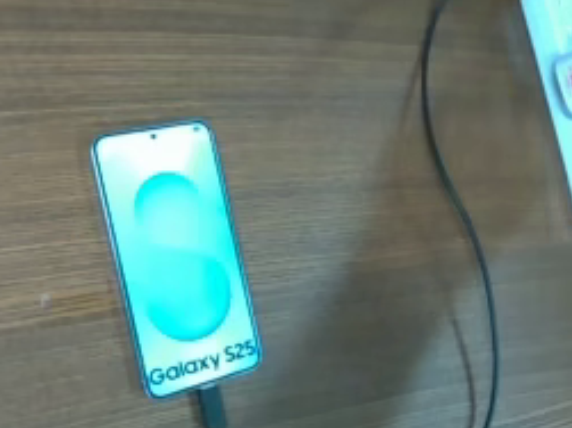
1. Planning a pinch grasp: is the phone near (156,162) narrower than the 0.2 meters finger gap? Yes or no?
yes
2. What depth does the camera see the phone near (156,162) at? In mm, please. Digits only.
413
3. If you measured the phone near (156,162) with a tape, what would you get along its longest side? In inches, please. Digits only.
5.8
